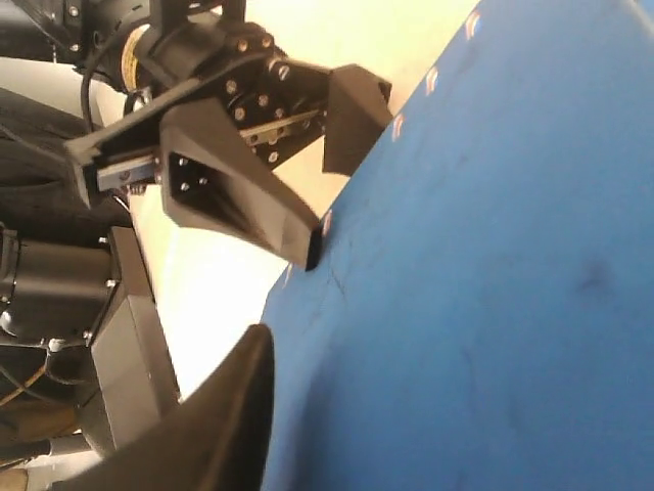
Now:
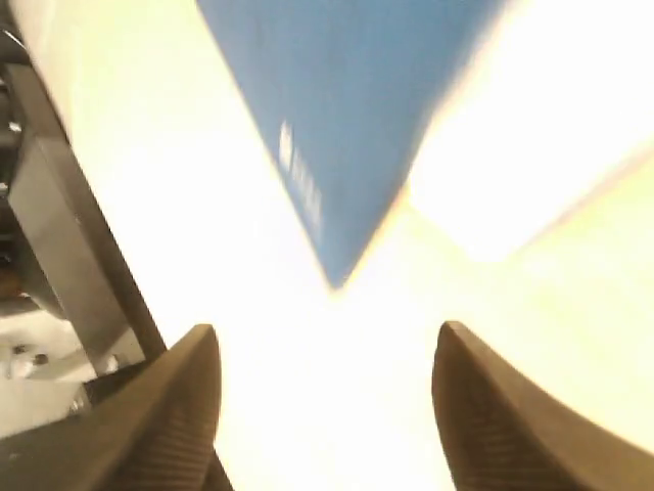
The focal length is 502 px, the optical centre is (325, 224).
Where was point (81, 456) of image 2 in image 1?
on the gripper
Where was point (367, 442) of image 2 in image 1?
out of view
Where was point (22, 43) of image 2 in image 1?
[128, 208]
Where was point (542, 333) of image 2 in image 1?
out of view
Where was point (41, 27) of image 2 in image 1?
[147, 197]
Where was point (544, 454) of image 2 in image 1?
on the gripper
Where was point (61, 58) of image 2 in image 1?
[160, 227]
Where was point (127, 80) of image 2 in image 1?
[215, 255]
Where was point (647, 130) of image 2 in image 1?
out of view
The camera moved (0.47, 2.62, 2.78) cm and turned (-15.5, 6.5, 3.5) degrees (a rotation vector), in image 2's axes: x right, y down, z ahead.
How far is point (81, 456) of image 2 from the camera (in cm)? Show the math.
In image 1: it moves with the camera, so can't triangulate
Depth by eye ≈ 6.7 cm
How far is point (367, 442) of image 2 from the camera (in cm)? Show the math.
In image 1: out of view, so can't triangulate
Depth by eye ≈ 22.6 cm
